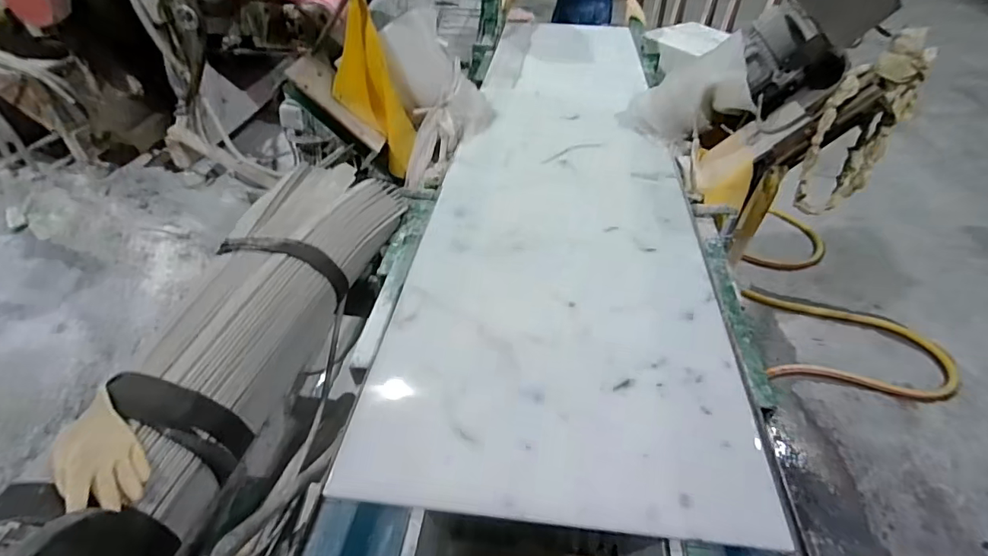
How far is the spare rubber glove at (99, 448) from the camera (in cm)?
74.9
